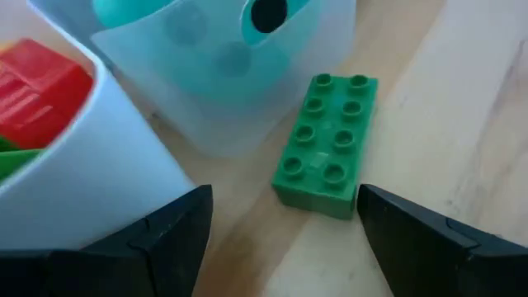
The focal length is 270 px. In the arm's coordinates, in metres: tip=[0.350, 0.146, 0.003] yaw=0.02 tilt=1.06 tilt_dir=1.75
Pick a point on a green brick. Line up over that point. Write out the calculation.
Green brick: pixel (325, 144)
Going straight down, the gripper lands at: (290, 197)
Error right in the picture ≈ 0.017 m
Error up in the picture ≈ 0.017 m
Picture right, in the arm's axes = (cos(yaw), sin(yaw)) = (cos(0.02), sin(0.02)) = (1.000, 0.020)
Picture up, in the arm's axes = (-sin(yaw), cos(yaw)) = (-0.020, 1.000)
Move = error right · picture right + error up · picture up = 0.017 · (1.000, 0.020) + 0.017 · (-0.020, 1.000) = (0.017, 0.017) m
Goal = tip + move = (0.350, 0.146) + (0.017, 0.017) = (0.367, 0.163) m
Length of the move = √(0.017² + 0.017²) = 0.024 m
Lined up before the move (within 0.02 m)? 0.024 ≥ 0.02, so no
